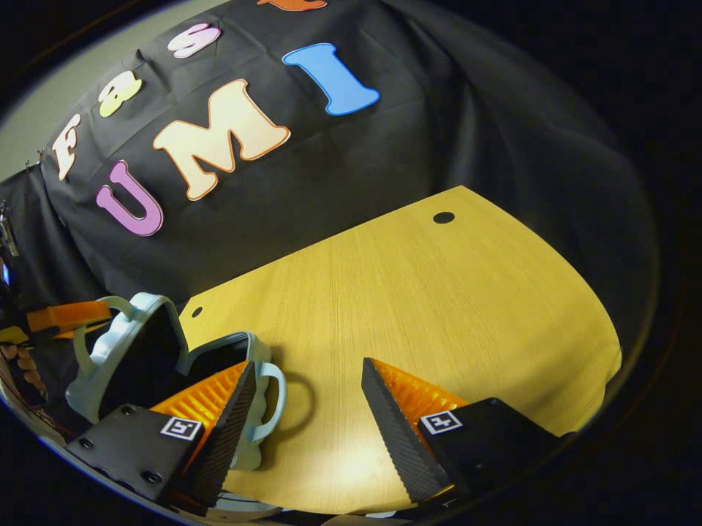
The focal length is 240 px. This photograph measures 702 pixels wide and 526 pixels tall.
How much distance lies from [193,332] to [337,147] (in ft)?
2.49

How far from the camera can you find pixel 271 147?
0.52m

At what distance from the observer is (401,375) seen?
12.3cm

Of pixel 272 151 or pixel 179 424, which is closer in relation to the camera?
pixel 179 424

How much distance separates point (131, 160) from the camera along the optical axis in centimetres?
40.9

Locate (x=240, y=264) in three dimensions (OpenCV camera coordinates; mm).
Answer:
(-368, 3, 717)

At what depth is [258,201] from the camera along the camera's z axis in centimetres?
60.2

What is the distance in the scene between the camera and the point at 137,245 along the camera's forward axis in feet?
1.92

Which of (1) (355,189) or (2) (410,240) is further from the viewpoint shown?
(1) (355,189)

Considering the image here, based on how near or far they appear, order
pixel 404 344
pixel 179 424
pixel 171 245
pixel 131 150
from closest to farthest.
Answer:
pixel 179 424
pixel 404 344
pixel 131 150
pixel 171 245

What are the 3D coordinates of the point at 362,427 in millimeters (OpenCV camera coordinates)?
(30, 249, 240)

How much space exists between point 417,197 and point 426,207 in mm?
51

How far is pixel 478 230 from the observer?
1.549ft

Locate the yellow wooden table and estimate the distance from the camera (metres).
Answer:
(423, 307), 0.381 metres

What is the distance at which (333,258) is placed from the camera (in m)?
0.61

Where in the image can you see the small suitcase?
[145,358]

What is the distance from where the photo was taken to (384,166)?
0.59 m

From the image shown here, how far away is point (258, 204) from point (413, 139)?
48.9cm

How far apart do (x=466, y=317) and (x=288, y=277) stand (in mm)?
467
